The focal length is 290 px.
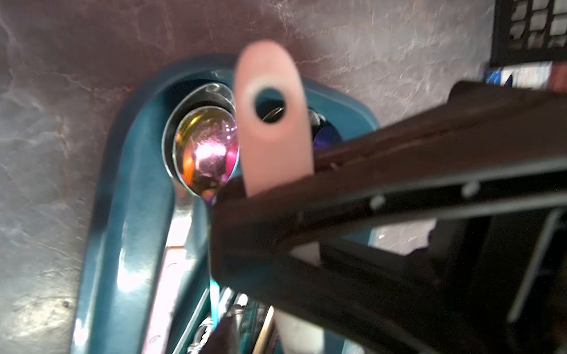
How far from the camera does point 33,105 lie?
14.9cm

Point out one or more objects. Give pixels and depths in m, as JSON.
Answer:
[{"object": "shiny rainbow spoon", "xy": [208, 153], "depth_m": 0.172}]

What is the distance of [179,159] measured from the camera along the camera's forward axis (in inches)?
6.80

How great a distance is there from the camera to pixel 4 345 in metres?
0.165

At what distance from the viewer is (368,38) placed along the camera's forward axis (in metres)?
0.247

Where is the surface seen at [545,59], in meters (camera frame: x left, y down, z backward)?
(-0.308, -0.130, -0.313)

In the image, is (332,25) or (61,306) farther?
(332,25)

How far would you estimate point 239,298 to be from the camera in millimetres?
212

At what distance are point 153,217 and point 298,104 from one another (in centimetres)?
15.1

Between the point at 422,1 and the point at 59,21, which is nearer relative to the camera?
the point at 59,21

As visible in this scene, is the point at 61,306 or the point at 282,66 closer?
the point at 282,66

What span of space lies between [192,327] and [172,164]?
4.09 inches

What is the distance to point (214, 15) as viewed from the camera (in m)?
0.180

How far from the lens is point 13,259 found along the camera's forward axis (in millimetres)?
159

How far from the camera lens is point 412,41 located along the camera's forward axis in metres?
0.276

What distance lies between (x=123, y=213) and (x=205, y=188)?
47mm

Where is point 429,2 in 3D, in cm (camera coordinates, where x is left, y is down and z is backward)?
(-14.8, -16.6, -27.7)

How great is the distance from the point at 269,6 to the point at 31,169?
6.39 inches
